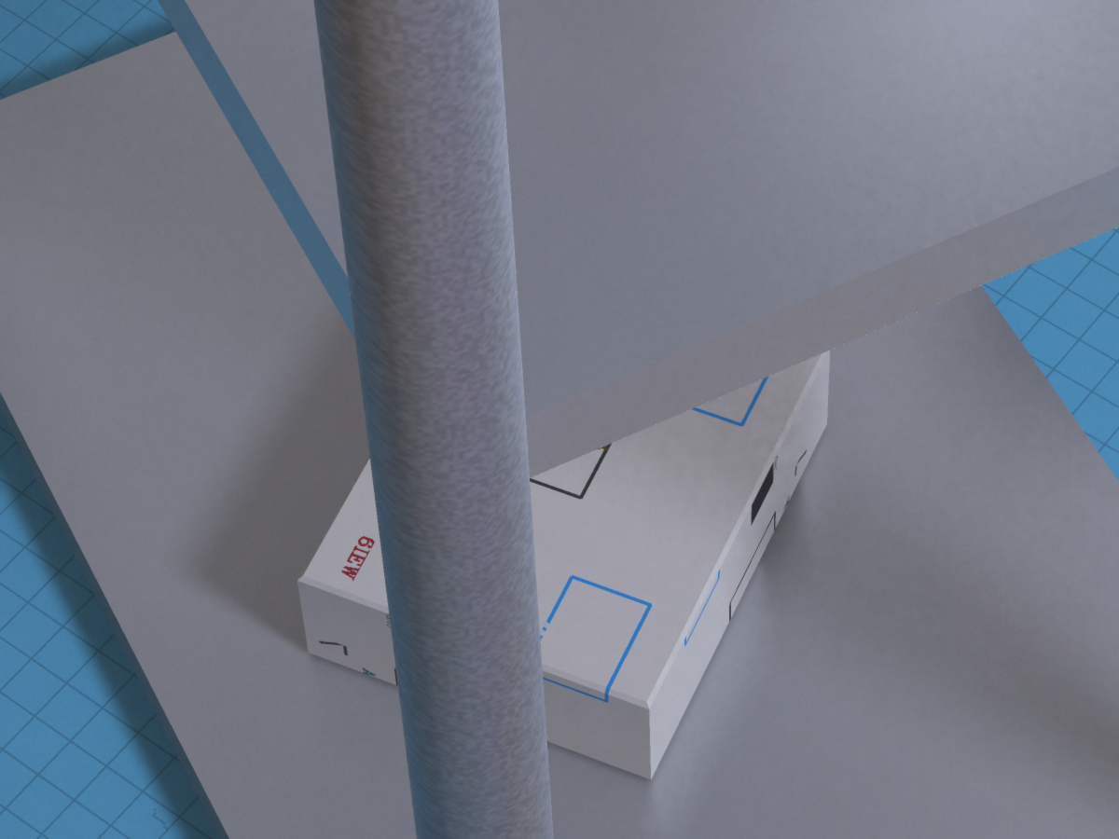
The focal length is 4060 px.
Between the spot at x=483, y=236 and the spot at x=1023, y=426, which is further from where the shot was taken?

the spot at x=1023, y=426

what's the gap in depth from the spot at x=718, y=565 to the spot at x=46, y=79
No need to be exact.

about 0.11m

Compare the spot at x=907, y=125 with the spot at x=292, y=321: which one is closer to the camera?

the spot at x=907, y=125

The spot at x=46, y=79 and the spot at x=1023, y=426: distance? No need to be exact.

about 0.21m

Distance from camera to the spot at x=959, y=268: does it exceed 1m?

nope

